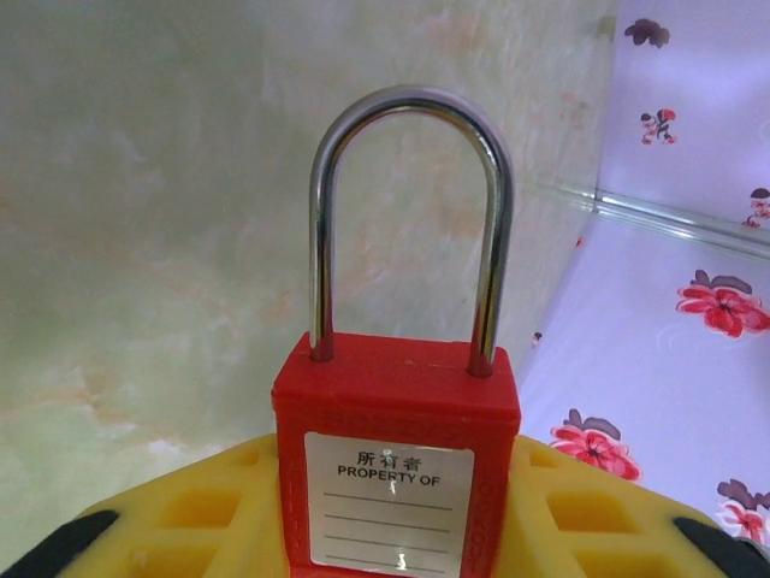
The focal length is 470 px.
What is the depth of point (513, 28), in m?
0.253
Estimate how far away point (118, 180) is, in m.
0.105
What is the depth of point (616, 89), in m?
0.554
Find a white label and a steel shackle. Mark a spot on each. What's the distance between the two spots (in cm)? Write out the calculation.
White label: at (386, 502), depth ≈ 7.6 cm
Steel shackle: at (431, 101), depth ≈ 7.0 cm
Offset across the image ≈ 6.3 cm
Depth offset = 7.6 - 7.0 = 0.6 cm
Straight-line distance = sqrt(offset across the image^2 + depth offset^2) = sqrt(6.3^2 + 0.6^2) = 6.3 cm
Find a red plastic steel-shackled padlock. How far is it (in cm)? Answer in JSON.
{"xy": [397, 434], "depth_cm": 7.1}
